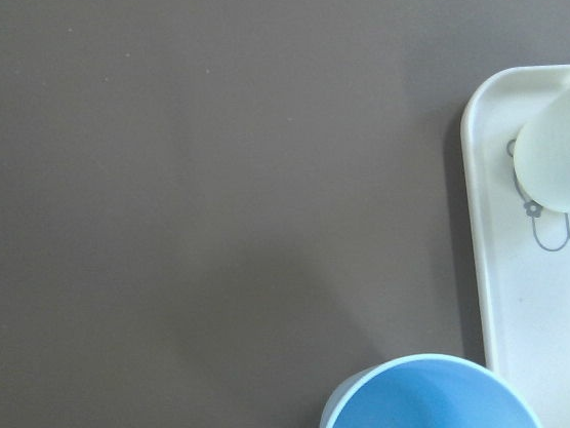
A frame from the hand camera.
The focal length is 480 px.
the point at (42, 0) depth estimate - 24.6 cm
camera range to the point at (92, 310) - 23.3 cm
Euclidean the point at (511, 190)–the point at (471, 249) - 3.9 cm
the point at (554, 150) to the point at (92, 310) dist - 23.2 cm
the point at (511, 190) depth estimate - 25.8 cm
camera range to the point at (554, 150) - 21.9 cm
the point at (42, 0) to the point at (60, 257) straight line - 13.3 cm
